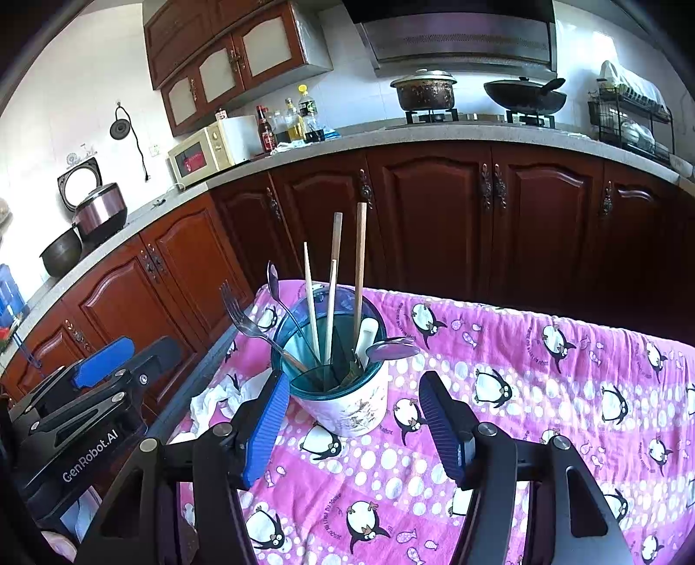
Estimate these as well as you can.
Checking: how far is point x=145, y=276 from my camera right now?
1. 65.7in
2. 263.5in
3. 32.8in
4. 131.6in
3.
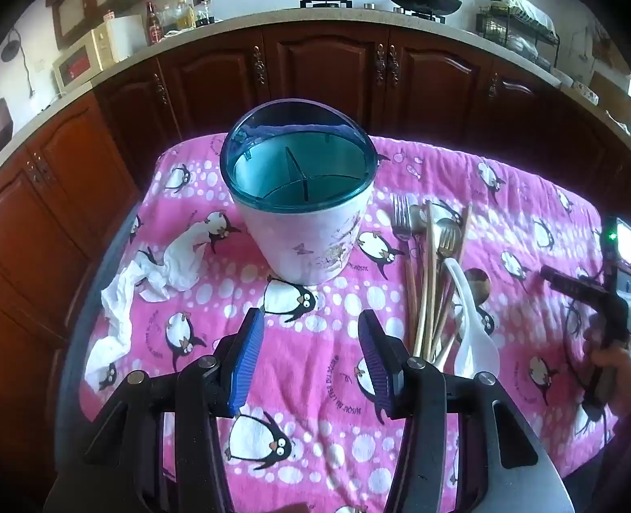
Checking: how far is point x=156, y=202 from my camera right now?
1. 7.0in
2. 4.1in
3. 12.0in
3.
